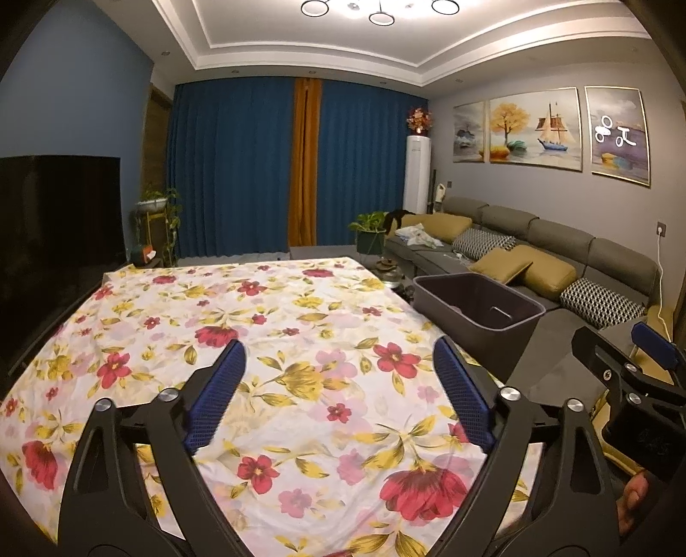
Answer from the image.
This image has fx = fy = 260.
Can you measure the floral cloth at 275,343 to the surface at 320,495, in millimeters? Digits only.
249

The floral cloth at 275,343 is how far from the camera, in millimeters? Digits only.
382

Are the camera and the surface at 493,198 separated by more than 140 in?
No.

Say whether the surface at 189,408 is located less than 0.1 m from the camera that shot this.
Yes.

